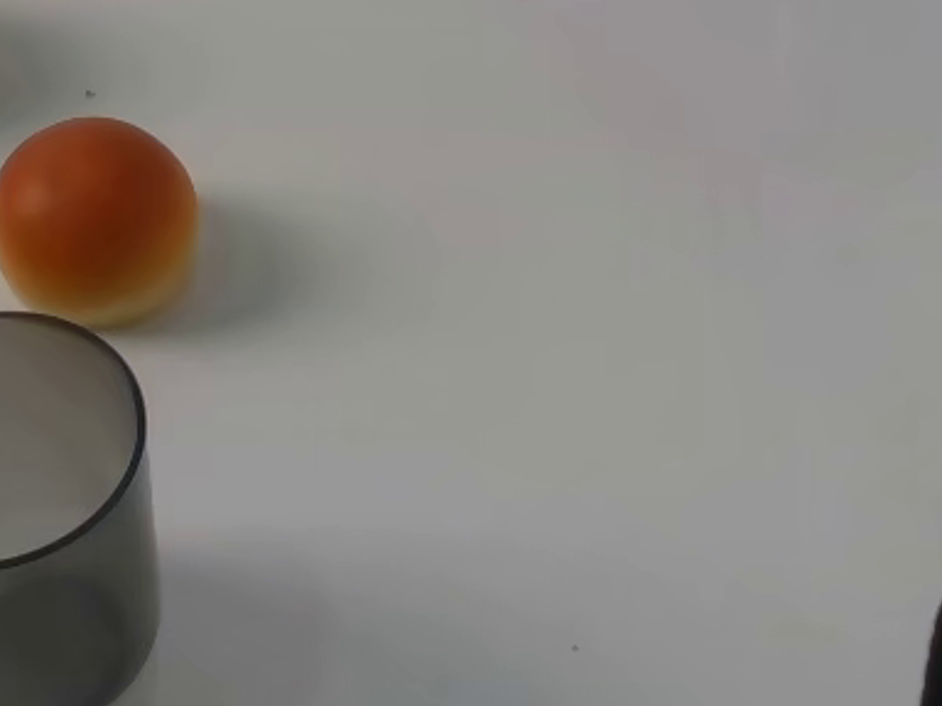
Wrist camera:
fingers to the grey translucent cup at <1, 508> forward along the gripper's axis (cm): 24.2
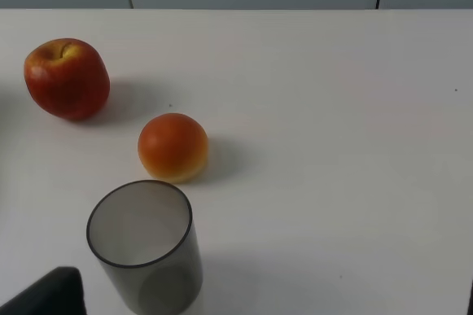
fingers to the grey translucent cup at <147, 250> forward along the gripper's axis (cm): 23.9
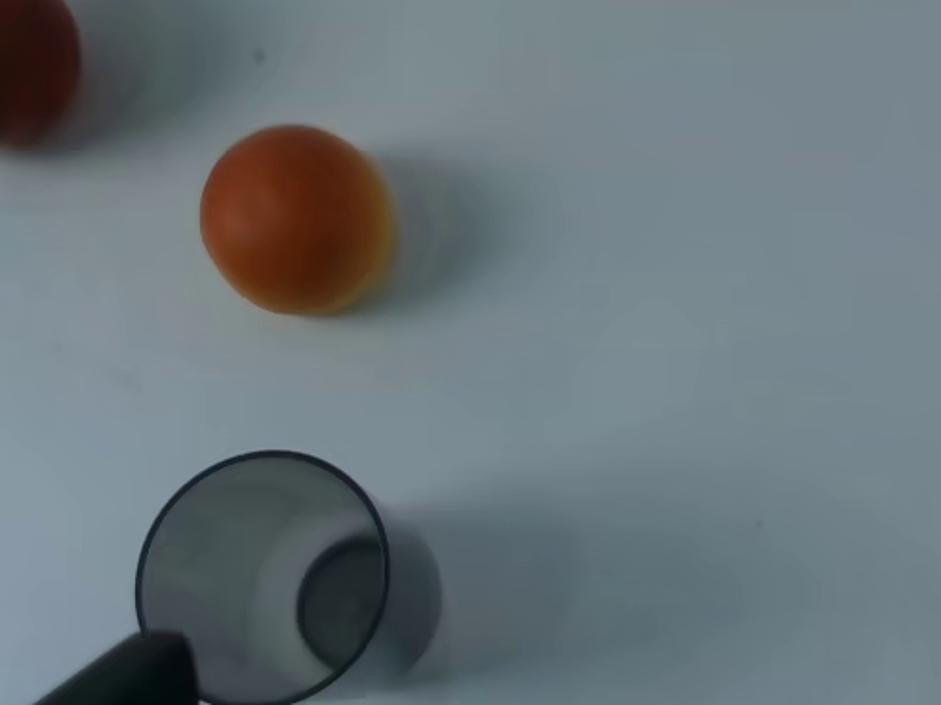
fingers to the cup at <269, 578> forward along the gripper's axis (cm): 22.9
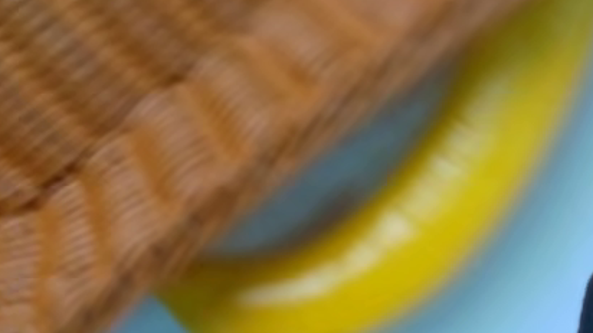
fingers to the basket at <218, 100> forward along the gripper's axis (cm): 12.1
